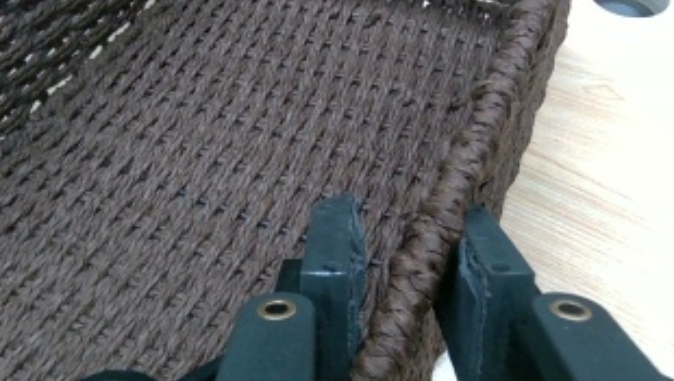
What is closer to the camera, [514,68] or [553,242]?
[514,68]

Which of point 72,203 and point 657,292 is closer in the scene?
point 657,292

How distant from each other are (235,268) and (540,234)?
138mm

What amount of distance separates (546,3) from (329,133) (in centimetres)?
11.8

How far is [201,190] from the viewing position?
0.230 meters

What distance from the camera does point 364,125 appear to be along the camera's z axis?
9.47 inches

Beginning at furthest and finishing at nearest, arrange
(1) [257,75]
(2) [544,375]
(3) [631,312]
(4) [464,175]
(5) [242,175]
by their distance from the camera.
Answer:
(1) [257,75] → (5) [242,175] → (3) [631,312] → (4) [464,175] → (2) [544,375]

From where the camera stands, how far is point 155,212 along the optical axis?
0.742 ft

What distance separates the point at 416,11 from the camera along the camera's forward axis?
28.2cm

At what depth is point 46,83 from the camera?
268 millimetres

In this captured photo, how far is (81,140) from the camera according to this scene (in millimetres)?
256

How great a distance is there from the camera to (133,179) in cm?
23.8

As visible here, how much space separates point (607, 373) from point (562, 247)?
0.168m

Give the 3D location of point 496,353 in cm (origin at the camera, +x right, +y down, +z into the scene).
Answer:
(2.6, 2.7, 7.5)

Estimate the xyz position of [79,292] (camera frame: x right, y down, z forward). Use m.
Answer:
(-0.111, 0.044, 0.207)

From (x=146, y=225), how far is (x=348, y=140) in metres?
0.104

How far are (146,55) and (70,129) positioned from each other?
0.061 m

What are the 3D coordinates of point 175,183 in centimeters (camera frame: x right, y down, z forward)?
(-7.9, -0.3, 23.4)

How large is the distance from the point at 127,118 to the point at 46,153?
4.4cm

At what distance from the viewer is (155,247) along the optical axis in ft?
0.705

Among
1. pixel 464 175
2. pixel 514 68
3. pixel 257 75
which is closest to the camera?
pixel 464 175

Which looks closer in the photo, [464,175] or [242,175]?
[464,175]

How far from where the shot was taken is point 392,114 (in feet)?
0.792
